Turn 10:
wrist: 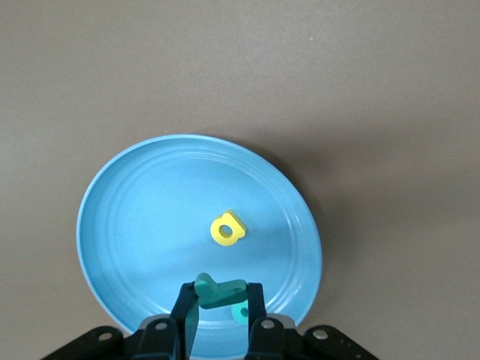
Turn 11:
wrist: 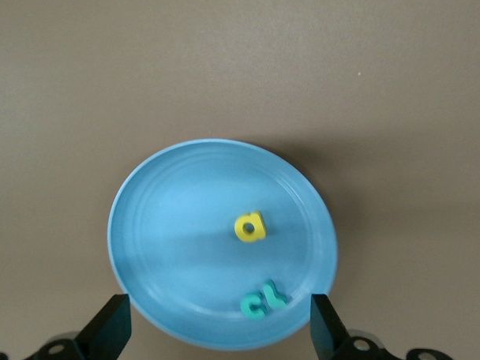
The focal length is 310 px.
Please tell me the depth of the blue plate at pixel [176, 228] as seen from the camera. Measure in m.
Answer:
0.280 meters, roughly.
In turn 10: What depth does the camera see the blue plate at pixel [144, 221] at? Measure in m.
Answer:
I'd estimate 0.261 meters.
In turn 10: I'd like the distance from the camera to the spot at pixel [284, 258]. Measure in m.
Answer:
Depth: 0.249 meters.
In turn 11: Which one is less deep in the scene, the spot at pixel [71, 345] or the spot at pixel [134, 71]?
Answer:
The spot at pixel [71, 345] is nearer the lens.
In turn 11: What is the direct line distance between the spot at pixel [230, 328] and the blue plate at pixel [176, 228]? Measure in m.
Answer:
Looks like 0.111 meters.
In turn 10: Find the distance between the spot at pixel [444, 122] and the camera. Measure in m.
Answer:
0.213 meters, roughly.
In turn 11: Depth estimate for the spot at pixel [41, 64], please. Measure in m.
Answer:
0.261 meters.
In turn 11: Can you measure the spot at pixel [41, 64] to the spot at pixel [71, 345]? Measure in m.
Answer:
0.246 meters
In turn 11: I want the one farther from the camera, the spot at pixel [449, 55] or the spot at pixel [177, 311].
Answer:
The spot at pixel [177, 311] is the farther one.
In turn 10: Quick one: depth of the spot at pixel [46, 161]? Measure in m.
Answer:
About 0.264 meters from the camera.
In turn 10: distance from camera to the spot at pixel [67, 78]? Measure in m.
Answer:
I'd estimate 0.242 meters.
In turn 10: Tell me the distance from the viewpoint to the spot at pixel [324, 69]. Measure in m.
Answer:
Its depth is about 0.215 meters.
